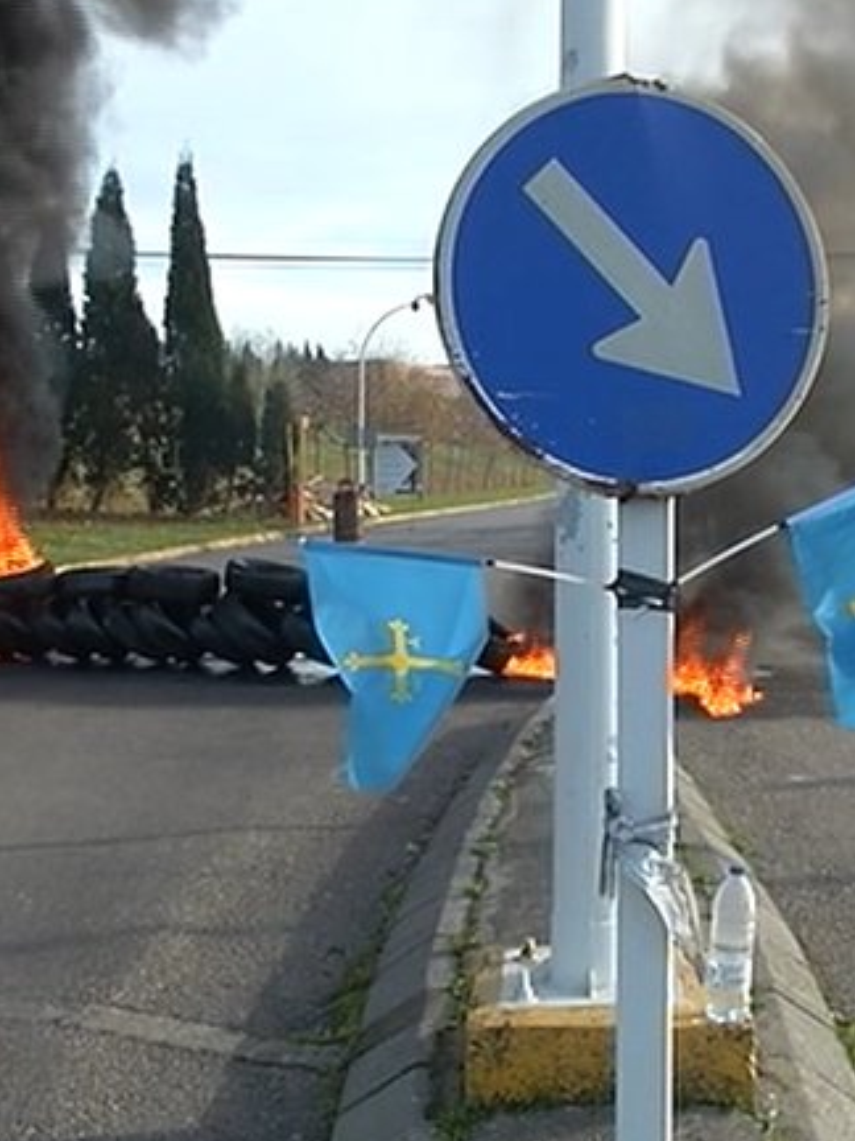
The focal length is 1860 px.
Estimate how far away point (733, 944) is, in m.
3.670
